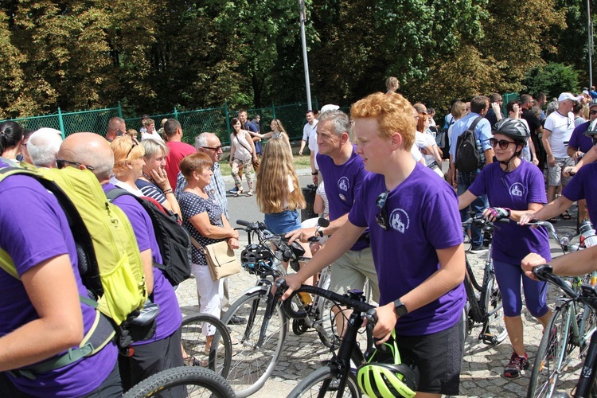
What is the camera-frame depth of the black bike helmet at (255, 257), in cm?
463.3
